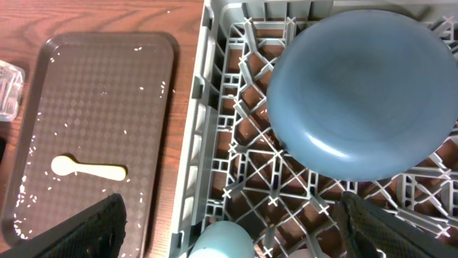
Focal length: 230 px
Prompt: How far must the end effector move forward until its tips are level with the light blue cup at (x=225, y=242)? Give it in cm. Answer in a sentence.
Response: The approach depth from the fingertips to the light blue cup at (x=225, y=242) is about 10.2 cm.

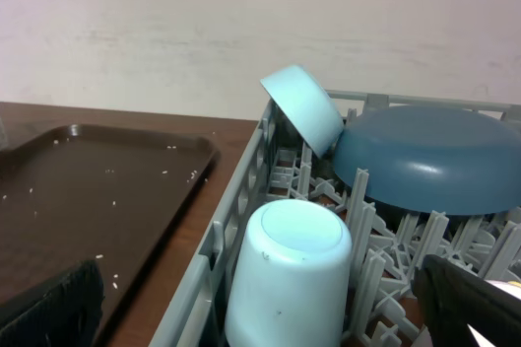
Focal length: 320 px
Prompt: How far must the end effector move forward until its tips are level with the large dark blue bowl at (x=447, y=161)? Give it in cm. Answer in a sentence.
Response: The approach depth from the fingertips to the large dark blue bowl at (x=447, y=161) is about 18.6 cm.

